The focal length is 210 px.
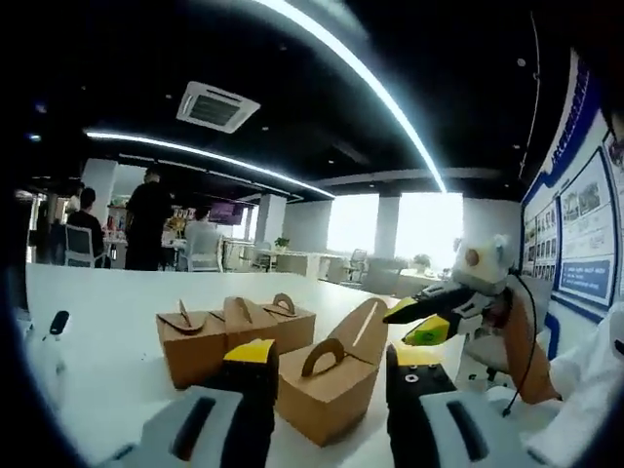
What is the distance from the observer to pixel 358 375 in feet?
0.659

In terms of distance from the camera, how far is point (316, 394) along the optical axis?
161 millimetres

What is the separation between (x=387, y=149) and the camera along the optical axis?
10.299 ft

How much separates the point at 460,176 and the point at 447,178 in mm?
598

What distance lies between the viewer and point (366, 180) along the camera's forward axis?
14.404 ft

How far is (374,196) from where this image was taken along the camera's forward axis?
16.408ft

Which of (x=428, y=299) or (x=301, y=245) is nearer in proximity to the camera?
(x=428, y=299)

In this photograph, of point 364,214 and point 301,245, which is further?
point 301,245

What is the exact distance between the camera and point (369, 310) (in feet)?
0.957

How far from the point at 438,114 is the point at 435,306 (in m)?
2.683

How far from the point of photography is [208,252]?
7.370ft

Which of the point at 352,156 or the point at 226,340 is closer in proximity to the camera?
the point at 226,340

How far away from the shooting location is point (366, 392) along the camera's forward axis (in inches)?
8.05

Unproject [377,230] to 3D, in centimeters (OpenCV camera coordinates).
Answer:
(122.0, -49.5, 488.3)

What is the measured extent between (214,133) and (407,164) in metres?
3.540

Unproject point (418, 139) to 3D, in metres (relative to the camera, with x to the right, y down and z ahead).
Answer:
(1.182, -1.440, 2.197)

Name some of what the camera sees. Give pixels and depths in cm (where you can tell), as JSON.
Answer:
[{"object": "white bench", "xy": [108, 323]}, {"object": "brown paper box", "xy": [326, 390], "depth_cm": 17.0}]

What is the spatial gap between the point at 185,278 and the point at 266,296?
16.67 inches
